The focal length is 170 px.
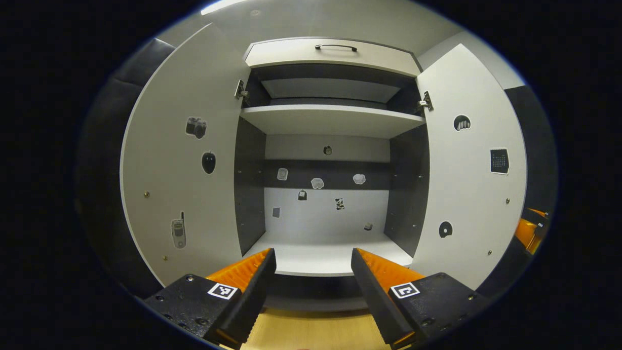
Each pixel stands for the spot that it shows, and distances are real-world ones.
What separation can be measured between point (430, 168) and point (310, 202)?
44.0 cm

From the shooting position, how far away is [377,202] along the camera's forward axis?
1.956 feet

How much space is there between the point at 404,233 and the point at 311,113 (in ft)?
1.627

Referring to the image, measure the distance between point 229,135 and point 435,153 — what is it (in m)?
0.465

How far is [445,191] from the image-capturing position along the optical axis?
0.255m

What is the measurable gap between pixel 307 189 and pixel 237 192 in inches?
11.41

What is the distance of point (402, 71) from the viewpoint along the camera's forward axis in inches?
12.20

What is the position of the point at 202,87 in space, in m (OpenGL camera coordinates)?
(-0.176, 0.162, -0.182)

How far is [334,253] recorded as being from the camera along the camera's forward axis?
455 millimetres

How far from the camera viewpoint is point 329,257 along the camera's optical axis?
426 millimetres

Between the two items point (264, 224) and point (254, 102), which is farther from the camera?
point (264, 224)

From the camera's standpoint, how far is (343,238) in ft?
1.879

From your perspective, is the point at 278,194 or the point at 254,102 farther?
the point at 278,194

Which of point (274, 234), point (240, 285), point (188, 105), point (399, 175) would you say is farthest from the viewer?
point (274, 234)

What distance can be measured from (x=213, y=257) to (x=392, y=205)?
0.593 metres

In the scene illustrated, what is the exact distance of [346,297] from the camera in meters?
0.386

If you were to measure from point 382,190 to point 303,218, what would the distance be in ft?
1.102

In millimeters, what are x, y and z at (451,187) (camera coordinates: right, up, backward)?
(285, -25, -236)

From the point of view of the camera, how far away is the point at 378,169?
1.945 ft

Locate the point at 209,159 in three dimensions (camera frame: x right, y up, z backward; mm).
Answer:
(-177, 32, -242)

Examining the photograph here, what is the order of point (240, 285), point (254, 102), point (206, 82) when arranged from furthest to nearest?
point (254, 102) > point (206, 82) > point (240, 285)

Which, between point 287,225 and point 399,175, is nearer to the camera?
point 399,175

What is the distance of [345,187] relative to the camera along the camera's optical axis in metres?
0.603
